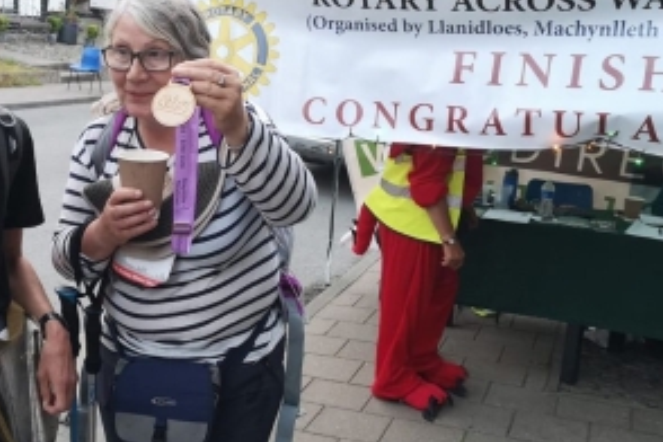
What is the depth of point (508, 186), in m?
5.438
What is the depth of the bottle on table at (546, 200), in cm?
523.8
